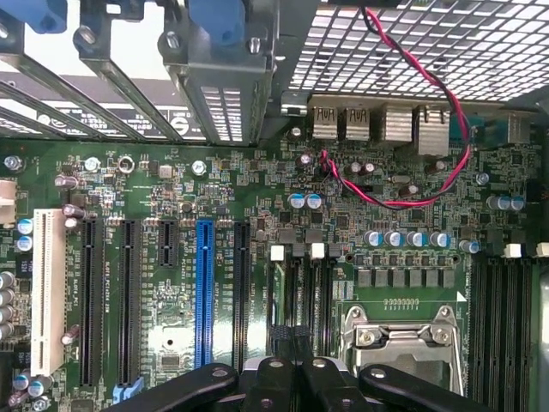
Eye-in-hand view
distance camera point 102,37 8.3 centimeters.
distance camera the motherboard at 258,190 19.5 centimeters.
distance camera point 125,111 13.0 centimeters.
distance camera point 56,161 18.6 centimeters.
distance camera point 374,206 20.1 centimeters.
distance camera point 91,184 18.7 centimeters.
